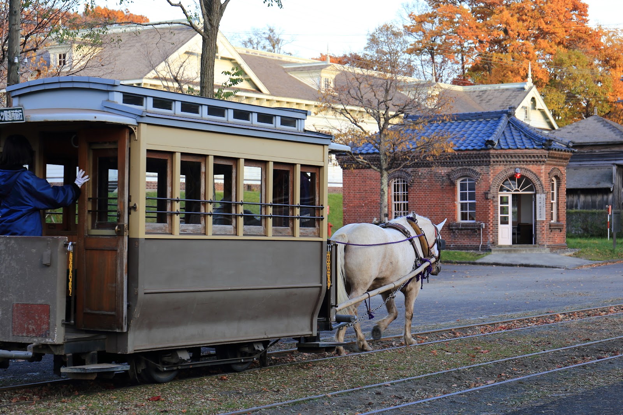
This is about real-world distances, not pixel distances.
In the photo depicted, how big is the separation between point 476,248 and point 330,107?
8.88 meters

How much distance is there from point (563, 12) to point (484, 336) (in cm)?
5219

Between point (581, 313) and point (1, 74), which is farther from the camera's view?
point (1, 74)

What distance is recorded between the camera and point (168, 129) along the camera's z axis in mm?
7676

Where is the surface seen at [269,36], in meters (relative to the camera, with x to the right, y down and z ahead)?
(-3.79, -15.45, 72.25)

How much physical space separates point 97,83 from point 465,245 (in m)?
25.4

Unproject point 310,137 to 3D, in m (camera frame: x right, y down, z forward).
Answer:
(-0.01, -0.80, 9.05)

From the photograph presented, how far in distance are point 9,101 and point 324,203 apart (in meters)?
6.34

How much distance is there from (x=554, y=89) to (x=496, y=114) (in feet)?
102

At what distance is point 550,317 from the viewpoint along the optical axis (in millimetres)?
14461

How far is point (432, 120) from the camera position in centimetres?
3206

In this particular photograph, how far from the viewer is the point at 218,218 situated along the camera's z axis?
8188 mm

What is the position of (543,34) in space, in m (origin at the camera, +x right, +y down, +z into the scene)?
(17.41, -12.95, 59.88)

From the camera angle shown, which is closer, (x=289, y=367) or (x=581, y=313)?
(x=289, y=367)

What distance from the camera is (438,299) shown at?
1798 centimetres

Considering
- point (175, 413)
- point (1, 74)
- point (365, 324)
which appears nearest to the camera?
point (175, 413)

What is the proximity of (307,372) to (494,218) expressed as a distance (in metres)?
22.9

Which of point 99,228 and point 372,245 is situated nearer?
point 99,228

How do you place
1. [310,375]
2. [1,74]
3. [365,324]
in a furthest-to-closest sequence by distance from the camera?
1. [1,74]
2. [365,324]
3. [310,375]

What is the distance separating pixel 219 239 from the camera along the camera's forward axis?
26.5ft

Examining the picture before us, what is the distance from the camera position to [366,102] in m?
29.3

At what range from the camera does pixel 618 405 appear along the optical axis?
7855 millimetres

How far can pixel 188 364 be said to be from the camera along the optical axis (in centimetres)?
819
